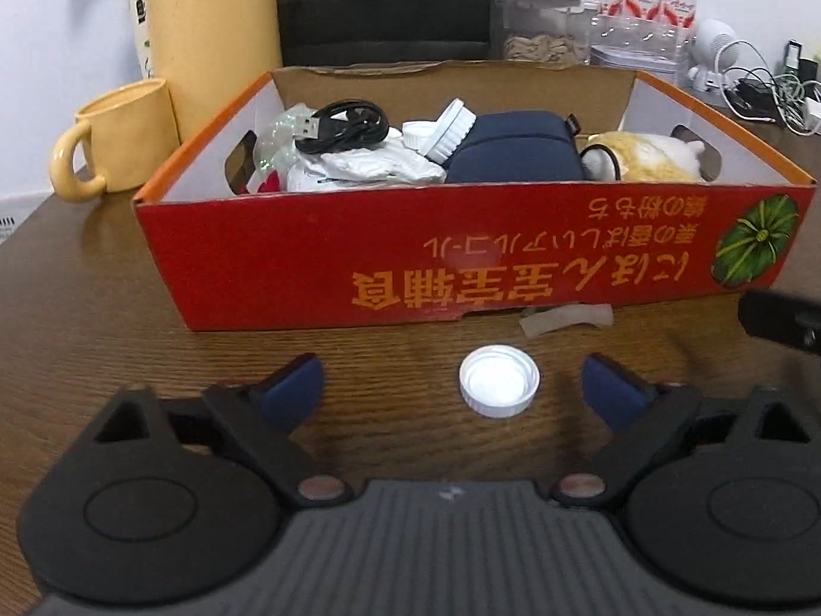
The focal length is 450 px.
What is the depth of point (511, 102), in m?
0.371
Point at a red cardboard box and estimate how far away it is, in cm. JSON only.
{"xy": [277, 261], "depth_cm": 16.4}
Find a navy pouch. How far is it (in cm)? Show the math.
Position in the image: (509, 145)
Edges: (458, 147), (575, 145)
Size in the image = √((575 - 458)² + (147 - 145)²) = 117 px
Actual size ≈ 6.3 cm
Depth = focal length × actual size / size in the image = 450 × 6.3 / 117 = 24.2 cm
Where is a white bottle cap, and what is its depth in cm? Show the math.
Position in the image: (499, 379)
Edges: (459, 381), (539, 381)
Size in the image = 539 - 459 = 80 px
Actual size ≈ 3.0 cm
Depth = focal length × actual size / size in the image = 450 × 3.0 / 80 = 16.9 cm
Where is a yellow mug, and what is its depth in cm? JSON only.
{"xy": [127, 134], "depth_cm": 29.2}
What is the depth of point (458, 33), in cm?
48.0
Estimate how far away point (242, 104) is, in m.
0.266
